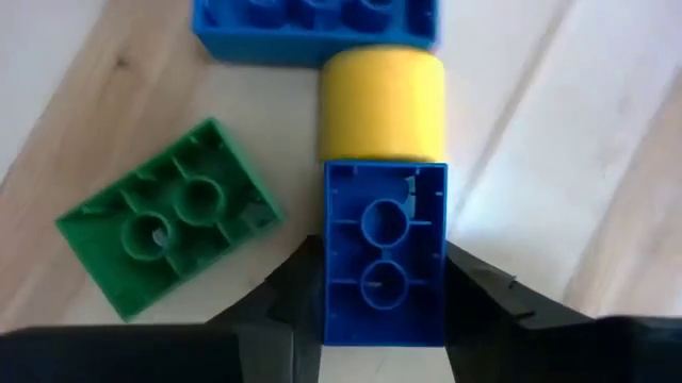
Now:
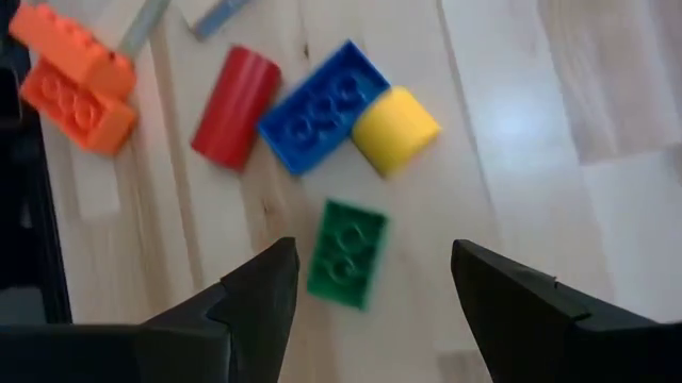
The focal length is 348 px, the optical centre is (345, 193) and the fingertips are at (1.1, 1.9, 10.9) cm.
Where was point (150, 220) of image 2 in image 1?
out of view
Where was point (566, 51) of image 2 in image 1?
[632, 199]
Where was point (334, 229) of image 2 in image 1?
[185, 168]
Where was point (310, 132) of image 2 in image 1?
[275, 4]
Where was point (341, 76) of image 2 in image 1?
out of view
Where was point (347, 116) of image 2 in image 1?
[344, 34]
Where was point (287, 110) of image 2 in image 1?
out of view
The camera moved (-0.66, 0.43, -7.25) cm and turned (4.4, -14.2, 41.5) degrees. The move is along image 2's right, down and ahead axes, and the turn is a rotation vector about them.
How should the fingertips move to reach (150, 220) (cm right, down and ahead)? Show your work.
In image 1: out of view, so can't triangulate
Estimated depth ≈ 21.6 cm
Right of the camera = (x − centre x) × depth / focal length = (150 − 345) × 21.6 / 348 = -12.1 cm
Down from the camera = (y − centre y) × depth / focal length = (220 − 193) × 21.6 / 348 = 1.7 cm
Offset = (right, down, depth) − fingertips = (-12.1, 1.7, 21.6) − (1.1, 1.9, 10.9) = (-13.2, -0.2, 10.7) cm
Would the fingertips close on that exact spot? no
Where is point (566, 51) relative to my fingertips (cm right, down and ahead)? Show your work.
In image 1: (632, 199)
Lens distortion: small
With the camera's turn undone = (632, 199) rotated by (-4.4, 14.2, -41.5) degrees = (716, -46)
Disparity in x = 716 − 566 = 150 px
Pixels from centre = 716 − 345 = 371 px
Depth = (focal length × move right − pixels from centre × move ahead) / disparity = (348 × (-0.66) − 371 × (-7.25)) / 150 = (-229.68 − (-2689.75)) / 150 = 2460.07 / 150 = 16.4 cm
Right of the camera ≈ 10.6 cm
Down from the camera ≈ -6.8 cm
Offset = (right, down, depth) − fingertips = (10.6, -6.8, 16.4) − (1.1, 1.9, 10.9) = (9.5, -8.7, 5.5) cm
Would the fingertips close on that exact spot? no
